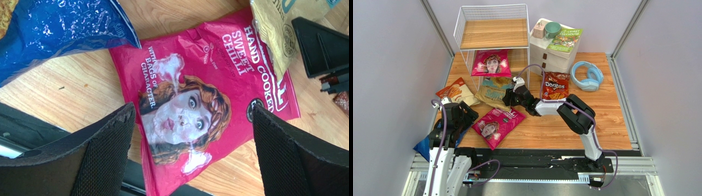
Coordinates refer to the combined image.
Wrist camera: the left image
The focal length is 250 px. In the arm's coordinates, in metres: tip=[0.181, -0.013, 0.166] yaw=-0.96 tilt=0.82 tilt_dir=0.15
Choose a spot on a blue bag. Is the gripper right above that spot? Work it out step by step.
Blue bag: at (46, 1)
Where the gripper would land: (144, 77)
Offset right in the image ≈ -0.081 m
Offset up in the image ≈ 0.069 m
Image right, in the arm's axes = (cos(yaw), sin(yaw)) = (cos(-0.96), sin(-0.96)) = (0.574, -0.819)
Image up, in the arm's axes = (-sin(yaw), cos(yaw)) = (0.819, 0.574)
Move = offset right · image right + offset up · image up = -0.081 · (0.574, -0.819) + 0.069 · (0.819, 0.574) = (0.010, 0.106) m
Target = tip + move = (0.181, -0.013) + (0.010, 0.106) = (0.191, 0.093) m
Distance to move = √(0.010² + 0.106²) = 0.106 m
Lined up (within 0.02 m)? 0.106 ≥ 0.02, so no
